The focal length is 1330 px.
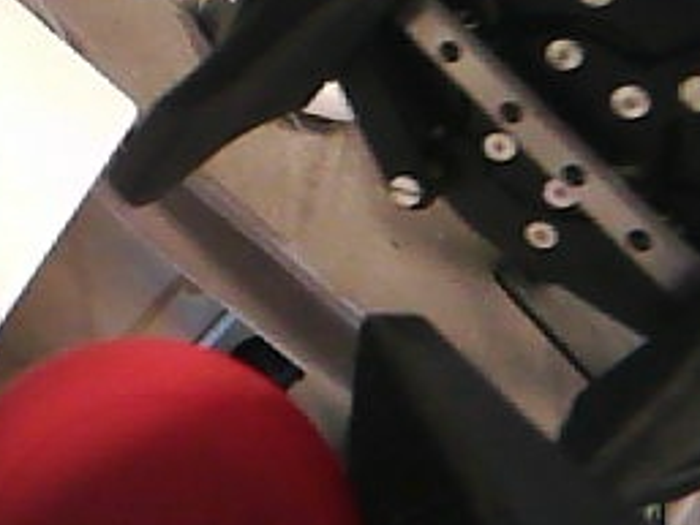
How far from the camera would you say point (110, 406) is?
0.109m

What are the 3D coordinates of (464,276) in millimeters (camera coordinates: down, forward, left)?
(11, 1309, -107)

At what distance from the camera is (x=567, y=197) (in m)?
0.248

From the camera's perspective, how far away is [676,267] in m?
0.242

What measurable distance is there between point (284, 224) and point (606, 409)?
901mm

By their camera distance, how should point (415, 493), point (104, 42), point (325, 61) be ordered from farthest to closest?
1. point (104, 42)
2. point (325, 61)
3. point (415, 493)

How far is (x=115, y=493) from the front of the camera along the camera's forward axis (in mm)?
106

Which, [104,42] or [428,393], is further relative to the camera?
[104,42]

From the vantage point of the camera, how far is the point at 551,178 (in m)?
0.250

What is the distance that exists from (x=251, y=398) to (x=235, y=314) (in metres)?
1.065

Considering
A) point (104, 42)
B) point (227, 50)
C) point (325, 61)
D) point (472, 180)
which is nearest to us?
point (227, 50)

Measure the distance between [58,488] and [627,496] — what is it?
119 millimetres

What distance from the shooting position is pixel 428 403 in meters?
0.104

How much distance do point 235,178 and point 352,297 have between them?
138 mm

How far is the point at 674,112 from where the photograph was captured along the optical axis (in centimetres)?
23.5

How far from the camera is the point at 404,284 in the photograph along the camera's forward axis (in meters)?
1.204

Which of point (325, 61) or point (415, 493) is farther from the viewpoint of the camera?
point (325, 61)

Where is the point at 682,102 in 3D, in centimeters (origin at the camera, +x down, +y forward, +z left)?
(-2.7, 23.3, -5.5)

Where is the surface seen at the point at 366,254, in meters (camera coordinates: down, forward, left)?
(-0.007, 1.190, -0.014)

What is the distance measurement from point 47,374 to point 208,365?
13mm

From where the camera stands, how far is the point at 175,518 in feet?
0.351

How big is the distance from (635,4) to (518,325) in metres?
1.104
